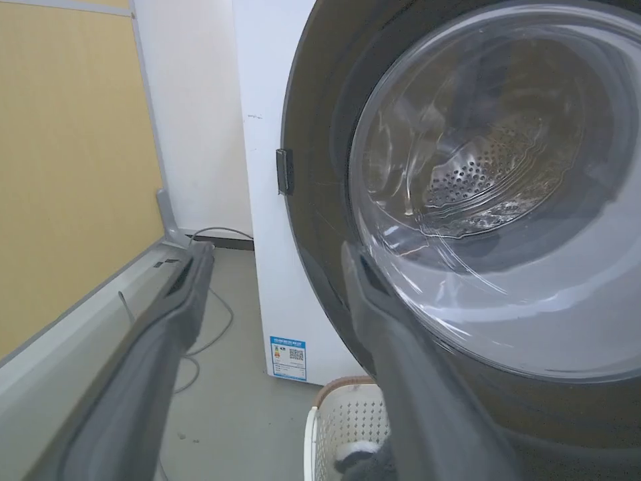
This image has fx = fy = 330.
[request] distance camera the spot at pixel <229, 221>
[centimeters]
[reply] Around 116.1 cm
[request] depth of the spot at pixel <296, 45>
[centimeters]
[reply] Around 38.0 cm
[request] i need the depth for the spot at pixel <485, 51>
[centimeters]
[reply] Around 37.2 cm
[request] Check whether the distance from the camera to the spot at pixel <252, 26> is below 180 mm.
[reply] No
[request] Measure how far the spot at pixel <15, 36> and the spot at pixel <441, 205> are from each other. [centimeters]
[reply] Around 90.4 cm
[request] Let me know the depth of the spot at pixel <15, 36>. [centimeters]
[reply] Around 58.0 cm
